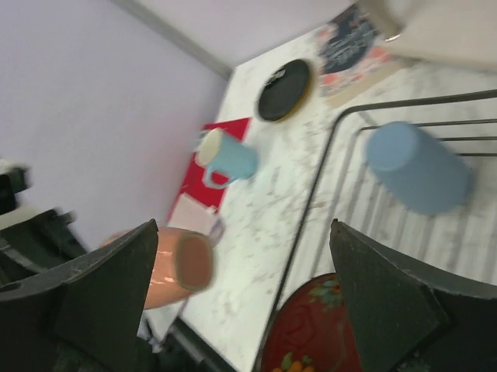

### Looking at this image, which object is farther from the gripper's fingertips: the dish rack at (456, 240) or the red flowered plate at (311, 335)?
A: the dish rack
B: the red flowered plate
A

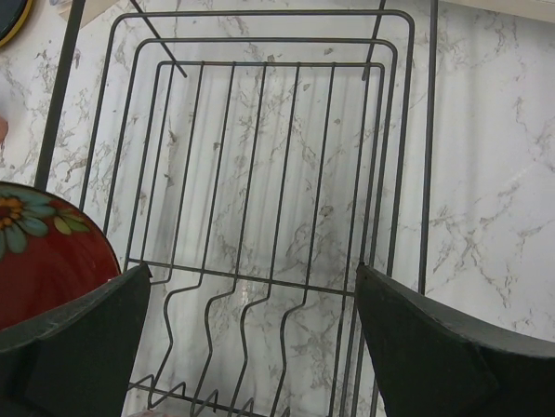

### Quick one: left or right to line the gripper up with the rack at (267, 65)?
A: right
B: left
A

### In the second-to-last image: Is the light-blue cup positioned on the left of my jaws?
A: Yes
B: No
B

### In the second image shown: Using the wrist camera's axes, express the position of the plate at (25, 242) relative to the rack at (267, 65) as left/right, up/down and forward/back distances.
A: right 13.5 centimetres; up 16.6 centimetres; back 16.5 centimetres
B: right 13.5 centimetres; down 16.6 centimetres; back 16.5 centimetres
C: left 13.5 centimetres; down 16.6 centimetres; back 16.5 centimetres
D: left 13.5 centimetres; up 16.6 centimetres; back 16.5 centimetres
C

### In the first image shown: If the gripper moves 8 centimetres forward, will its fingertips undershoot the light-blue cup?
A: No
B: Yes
B

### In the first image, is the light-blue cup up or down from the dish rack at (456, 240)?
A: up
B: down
A

